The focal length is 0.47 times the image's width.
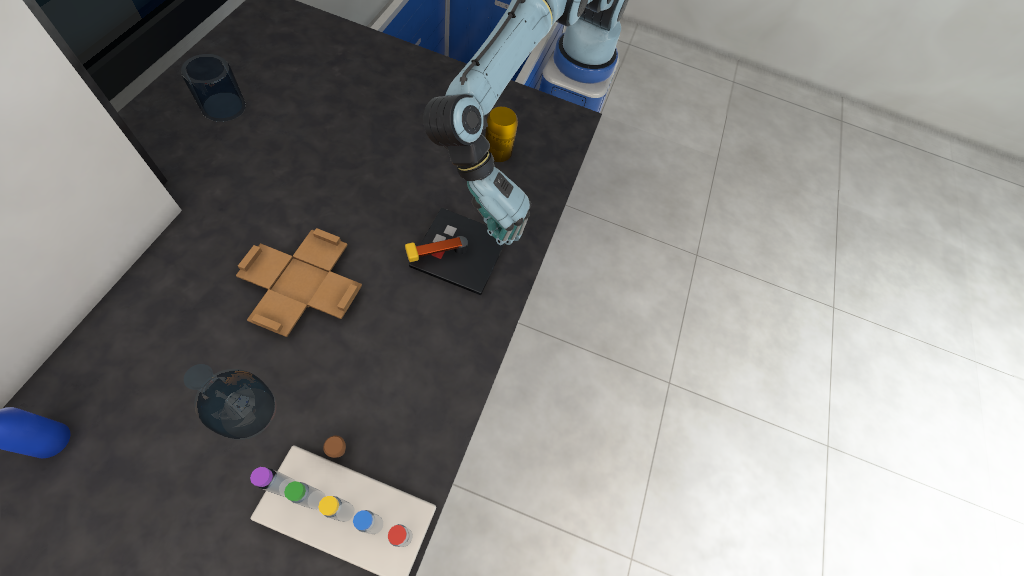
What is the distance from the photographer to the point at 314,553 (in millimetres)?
762

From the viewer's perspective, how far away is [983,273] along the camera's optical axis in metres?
2.249

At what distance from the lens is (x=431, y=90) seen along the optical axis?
1.258 meters

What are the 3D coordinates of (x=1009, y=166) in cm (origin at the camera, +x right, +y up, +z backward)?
(265.4, 64.8, -263.2)

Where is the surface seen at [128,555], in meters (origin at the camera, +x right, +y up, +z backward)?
(-0.567, -0.396, -0.730)

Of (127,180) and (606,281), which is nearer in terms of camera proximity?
(127,180)

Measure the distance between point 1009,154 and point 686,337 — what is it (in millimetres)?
2335

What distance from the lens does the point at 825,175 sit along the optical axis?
2.411 meters

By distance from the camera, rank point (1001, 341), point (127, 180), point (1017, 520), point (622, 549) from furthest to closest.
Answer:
point (1001, 341) → point (1017, 520) → point (622, 549) → point (127, 180)

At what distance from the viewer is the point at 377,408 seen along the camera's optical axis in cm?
87.5

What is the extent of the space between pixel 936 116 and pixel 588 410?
101.36 inches

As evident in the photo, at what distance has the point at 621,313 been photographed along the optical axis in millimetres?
1902

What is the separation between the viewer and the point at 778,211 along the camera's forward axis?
225.9 cm

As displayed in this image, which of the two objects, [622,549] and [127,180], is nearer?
[127,180]

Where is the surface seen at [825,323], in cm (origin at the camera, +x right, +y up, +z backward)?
(127.5, -14.4, -200.6)

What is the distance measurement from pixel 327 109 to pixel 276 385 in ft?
2.220

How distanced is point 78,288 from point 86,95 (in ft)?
1.073

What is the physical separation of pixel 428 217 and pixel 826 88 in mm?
2682

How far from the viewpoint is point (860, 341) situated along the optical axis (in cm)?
198.8

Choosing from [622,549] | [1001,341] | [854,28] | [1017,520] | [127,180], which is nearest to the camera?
[127,180]

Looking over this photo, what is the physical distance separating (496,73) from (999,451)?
2.323 m

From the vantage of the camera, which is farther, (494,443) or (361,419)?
(494,443)

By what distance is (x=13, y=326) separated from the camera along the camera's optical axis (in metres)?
0.764
